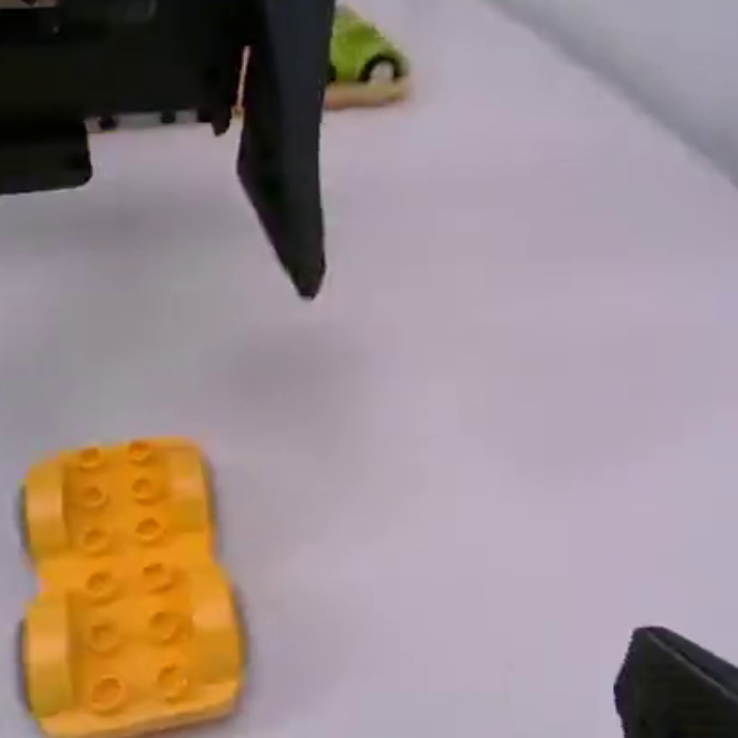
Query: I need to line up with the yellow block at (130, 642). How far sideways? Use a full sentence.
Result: The arm's lateral step to align the jaws with the yellow block at (130, 642) is 4 centimeters left.
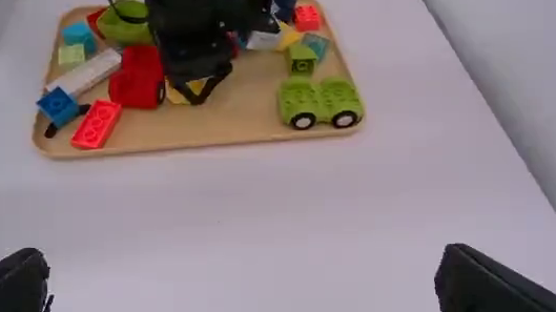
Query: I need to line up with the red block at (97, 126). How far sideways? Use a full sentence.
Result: The arm's lateral step to align the jaws with the red block at (97, 126) is 16 centimeters left.
